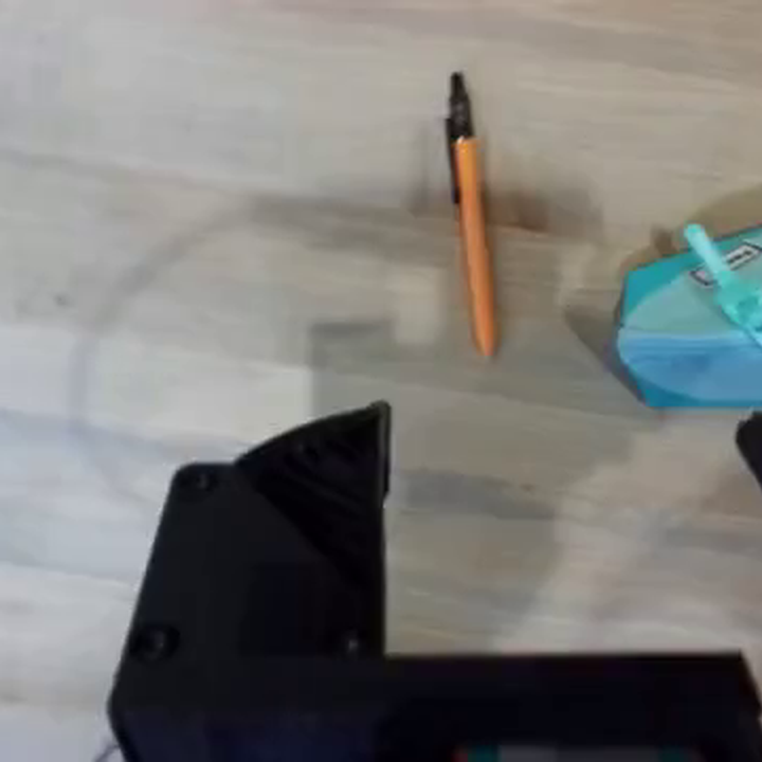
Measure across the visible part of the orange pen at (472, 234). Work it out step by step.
True size: about 14.5 cm
Opposite edges: (452, 78), (489, 357)
Size in pixels = sqrt((489 - 452)^2 + (357 - 78)^2) = 281 px
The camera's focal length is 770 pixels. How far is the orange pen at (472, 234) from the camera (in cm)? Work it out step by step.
Depth = focal length * true size / size in pixels = 770 * 14.5 / 281 = 39.7 cm
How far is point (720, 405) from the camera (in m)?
0.374
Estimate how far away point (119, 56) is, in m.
0.402
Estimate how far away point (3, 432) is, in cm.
41.8
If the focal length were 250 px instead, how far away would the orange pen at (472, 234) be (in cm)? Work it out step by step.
Depth = focal length * true size / size in pixels = 250 * 14.5 / 281 = 12.9 cm
